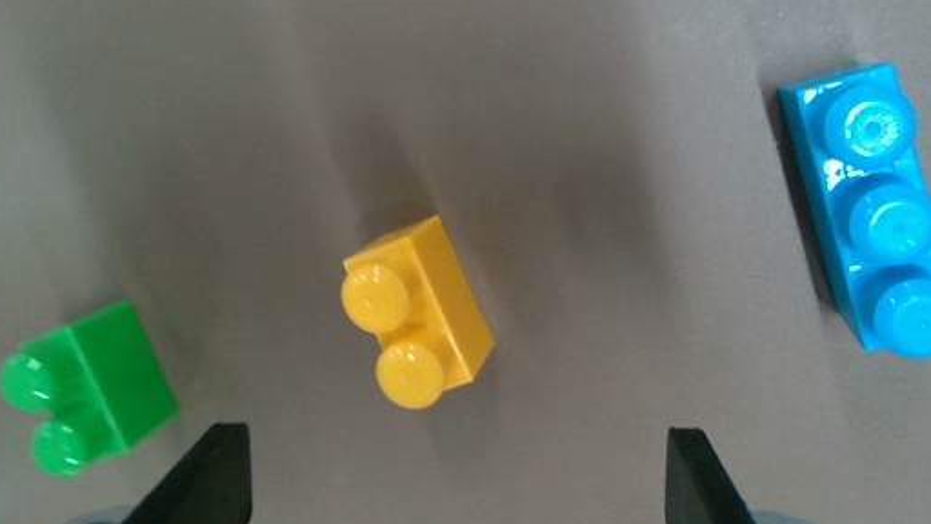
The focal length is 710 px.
After a 180-degree roll of the camera about its lens axis, is the green brick at pixel (84, 390) pictured to the right or left of the yellow block at pixel (419, 313)?
right
A bar sliding in from the left side of the image would reach which one last, the green brick at pixel (84, 390) or the yellow block at pixel (419, 313)?
the yellow block
